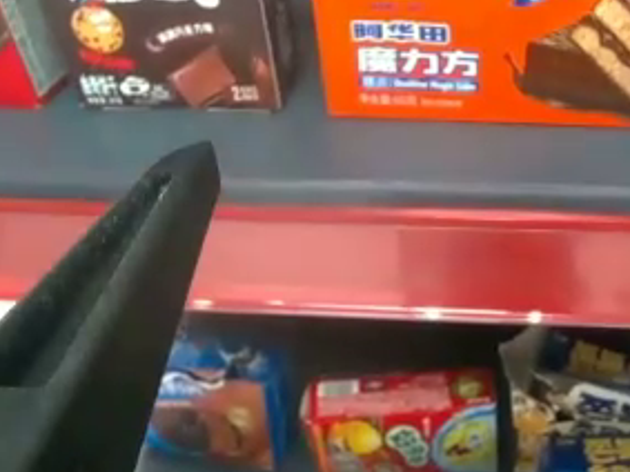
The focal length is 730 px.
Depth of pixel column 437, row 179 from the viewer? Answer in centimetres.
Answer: 26.0 centimetres
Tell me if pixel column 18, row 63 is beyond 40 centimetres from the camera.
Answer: No
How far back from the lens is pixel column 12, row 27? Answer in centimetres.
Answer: 31.0 centimetres
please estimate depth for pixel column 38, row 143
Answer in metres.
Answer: 0.309 metres
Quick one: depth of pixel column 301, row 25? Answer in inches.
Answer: 13.0 inches
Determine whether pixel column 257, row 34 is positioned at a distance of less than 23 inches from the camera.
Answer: Yes
